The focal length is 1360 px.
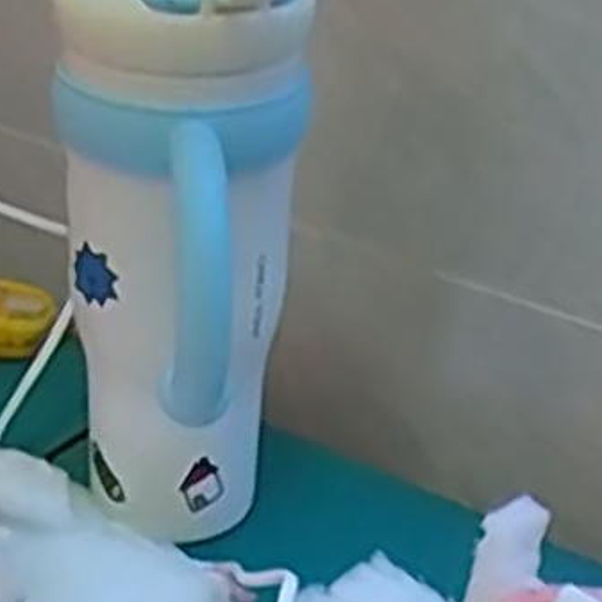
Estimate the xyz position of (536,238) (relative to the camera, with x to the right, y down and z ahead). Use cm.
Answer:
(12.4, -3.3, 72.5)

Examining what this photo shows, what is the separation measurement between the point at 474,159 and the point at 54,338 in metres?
0.242

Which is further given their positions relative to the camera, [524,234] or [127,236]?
[524,234]

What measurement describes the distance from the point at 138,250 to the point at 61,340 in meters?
0.128

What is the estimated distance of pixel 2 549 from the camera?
56.5 centimetres

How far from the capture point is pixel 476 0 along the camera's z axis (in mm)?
697

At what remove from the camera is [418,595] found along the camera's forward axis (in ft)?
1.848

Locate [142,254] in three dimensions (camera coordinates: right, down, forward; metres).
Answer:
(-0.063, -0.018, 0.536)

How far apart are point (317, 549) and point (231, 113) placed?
0.752 ft

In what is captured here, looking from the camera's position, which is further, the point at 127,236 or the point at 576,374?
the point at 576,374

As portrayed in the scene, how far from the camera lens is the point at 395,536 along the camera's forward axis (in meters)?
0.645

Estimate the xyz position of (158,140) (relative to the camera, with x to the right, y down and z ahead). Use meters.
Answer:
(-0.052, -0.059, 0.496)

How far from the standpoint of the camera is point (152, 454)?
1.928ft

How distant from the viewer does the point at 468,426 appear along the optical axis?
780mm

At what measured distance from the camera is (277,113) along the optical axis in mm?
523

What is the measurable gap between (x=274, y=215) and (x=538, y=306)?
0.239m

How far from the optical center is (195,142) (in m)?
0.491

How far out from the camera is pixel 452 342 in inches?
30.31

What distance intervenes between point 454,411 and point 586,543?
0.103 metres

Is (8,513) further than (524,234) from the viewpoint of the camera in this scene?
No
